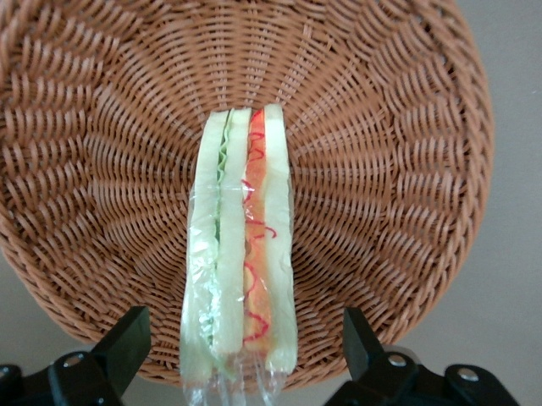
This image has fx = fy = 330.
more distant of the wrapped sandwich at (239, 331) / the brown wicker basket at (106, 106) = The brown wicker basket.
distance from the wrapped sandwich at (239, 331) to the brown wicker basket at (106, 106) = 17 cm.
